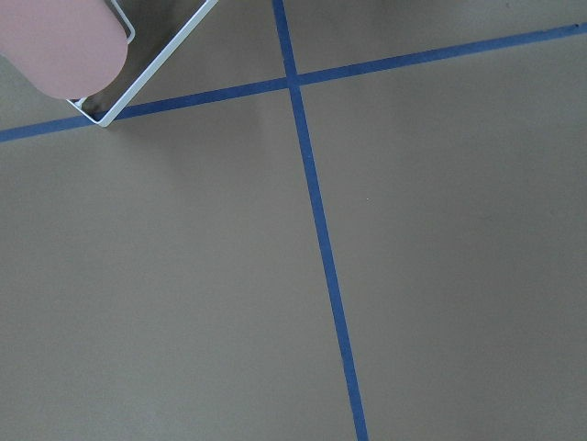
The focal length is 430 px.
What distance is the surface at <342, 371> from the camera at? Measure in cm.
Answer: 38.0 centimetres
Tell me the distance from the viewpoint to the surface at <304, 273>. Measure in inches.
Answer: 14.9 inches
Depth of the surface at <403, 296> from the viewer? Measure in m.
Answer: 0.382 metres
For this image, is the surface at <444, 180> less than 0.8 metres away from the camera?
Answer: Yes
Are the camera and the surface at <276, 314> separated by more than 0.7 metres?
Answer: No
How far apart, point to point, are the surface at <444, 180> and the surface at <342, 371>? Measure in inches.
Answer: 7.6 inches
